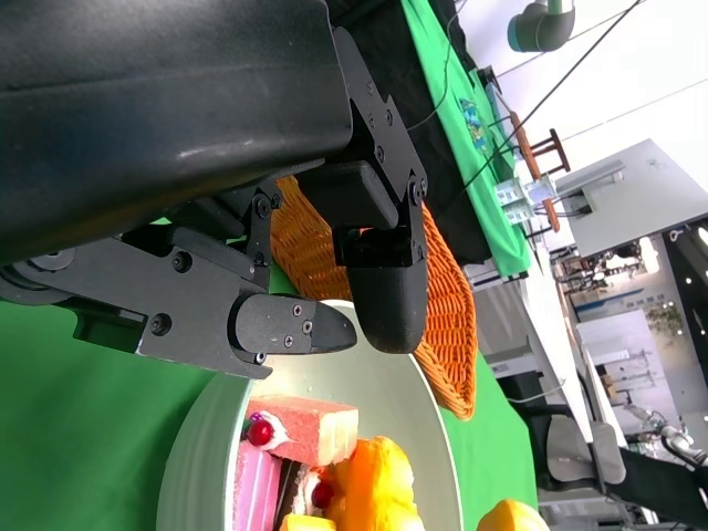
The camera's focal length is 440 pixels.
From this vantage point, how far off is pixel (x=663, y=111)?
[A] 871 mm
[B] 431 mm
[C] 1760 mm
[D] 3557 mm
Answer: C
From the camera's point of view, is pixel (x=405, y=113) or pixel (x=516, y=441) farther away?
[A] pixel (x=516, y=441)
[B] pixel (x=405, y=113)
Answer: B
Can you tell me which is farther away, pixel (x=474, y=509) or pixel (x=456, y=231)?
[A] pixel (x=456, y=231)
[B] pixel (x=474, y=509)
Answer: A
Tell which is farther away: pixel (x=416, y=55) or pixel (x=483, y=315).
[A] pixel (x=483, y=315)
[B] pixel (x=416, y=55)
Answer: A
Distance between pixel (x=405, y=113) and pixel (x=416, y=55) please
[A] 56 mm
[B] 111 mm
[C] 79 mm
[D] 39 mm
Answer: B
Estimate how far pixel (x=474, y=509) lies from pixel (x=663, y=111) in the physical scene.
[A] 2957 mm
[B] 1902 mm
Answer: B
